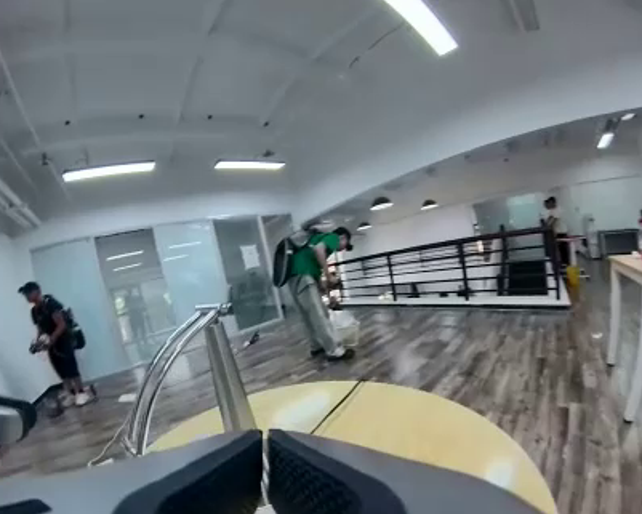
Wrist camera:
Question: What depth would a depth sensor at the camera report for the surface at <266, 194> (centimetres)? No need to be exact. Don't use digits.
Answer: five hundred thirty-eight centimetres

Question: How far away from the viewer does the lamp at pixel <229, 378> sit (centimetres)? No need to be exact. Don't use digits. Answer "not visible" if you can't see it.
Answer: twenty-one centimetres

